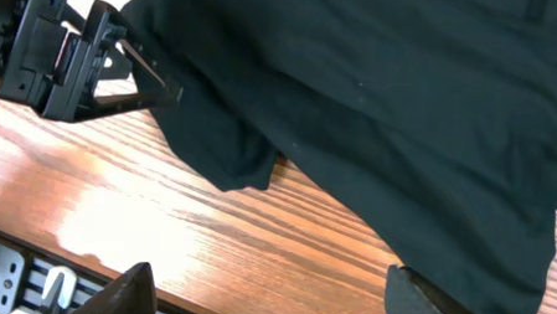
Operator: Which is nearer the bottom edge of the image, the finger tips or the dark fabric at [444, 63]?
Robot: the finger tips
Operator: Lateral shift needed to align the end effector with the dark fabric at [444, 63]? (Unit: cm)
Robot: 12.4 right
